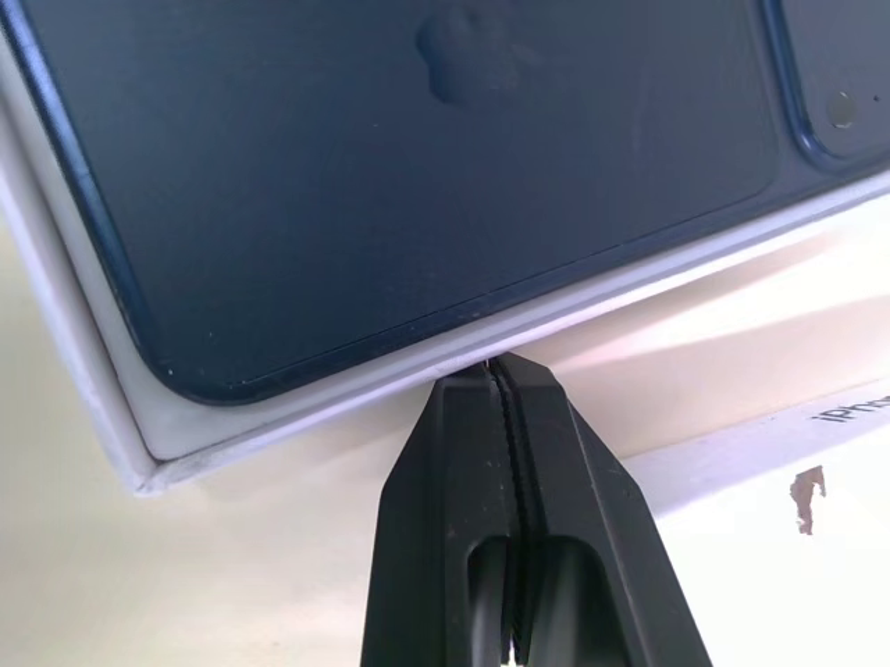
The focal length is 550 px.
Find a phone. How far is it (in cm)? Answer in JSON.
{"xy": [316, 186], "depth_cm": 8.1}
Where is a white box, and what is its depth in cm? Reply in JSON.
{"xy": [162, 438], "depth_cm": 8.1}
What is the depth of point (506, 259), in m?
0.088
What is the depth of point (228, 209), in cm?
7.8
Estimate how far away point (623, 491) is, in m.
0.065
